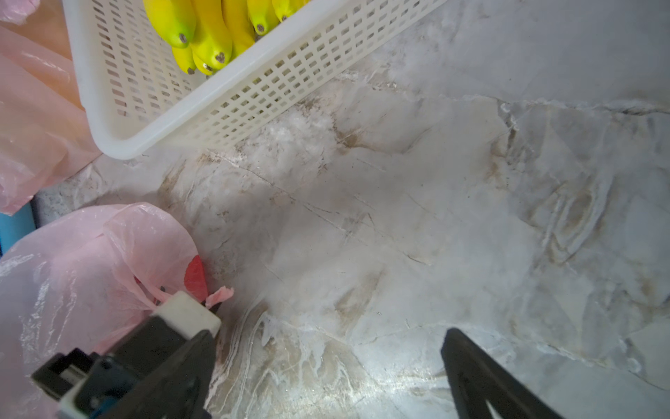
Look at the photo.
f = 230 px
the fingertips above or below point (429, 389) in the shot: Above
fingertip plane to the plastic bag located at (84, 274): 16 cm
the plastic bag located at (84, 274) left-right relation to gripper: Left
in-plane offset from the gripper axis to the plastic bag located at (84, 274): 31 cm left, 11 cm down
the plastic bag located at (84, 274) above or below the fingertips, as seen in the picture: Above
